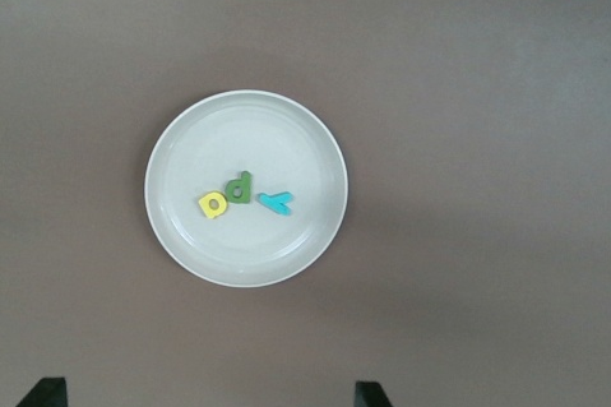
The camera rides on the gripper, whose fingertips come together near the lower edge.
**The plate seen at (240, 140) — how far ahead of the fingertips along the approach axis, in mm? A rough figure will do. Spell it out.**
Three hundred thirty-seven millimetres.

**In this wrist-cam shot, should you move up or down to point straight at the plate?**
Up.

